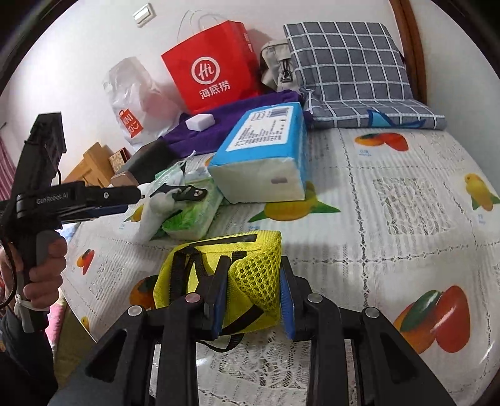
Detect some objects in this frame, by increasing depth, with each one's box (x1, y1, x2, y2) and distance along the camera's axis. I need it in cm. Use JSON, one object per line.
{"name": "blue tissue pack", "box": [208, 102, 308, 203], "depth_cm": 16.5}
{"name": "green plastic package", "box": [162, 178, 223, 240], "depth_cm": 18.3}
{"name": "purple cloth", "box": [162, 90, 301, 158], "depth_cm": 35.6}
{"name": "red paper bag", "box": [162, 21, 261, 115], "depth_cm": 39.3}
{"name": "beige backpack", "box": [260, 39, 298, 92], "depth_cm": 40.5}
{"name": "white foam block", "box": [185, 114, 215, 131], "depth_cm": 44.1}
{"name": "white plastic bag", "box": [103, 57, 181, 151], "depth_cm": 45.2}

